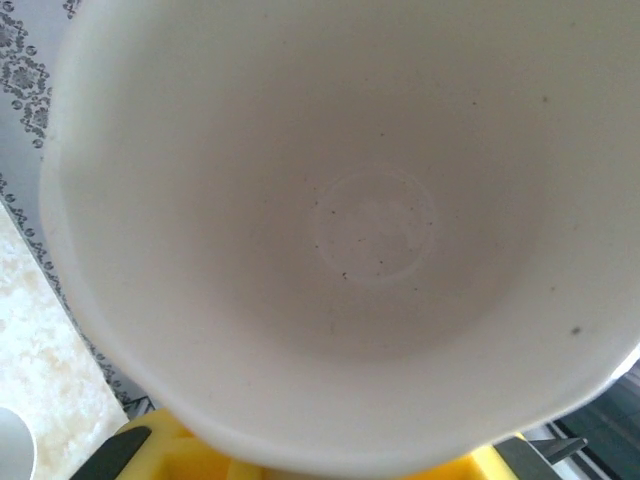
Question: Guess how far the point at (34, 112) is from the lens.
Answer: 58.6 cm.

Question: Report the depth value at the point at (45, 29).
Answer: 56.2 cm.

Question: Distance of the point at (142, 432) from the lens?
Answer: 6.1 cm.

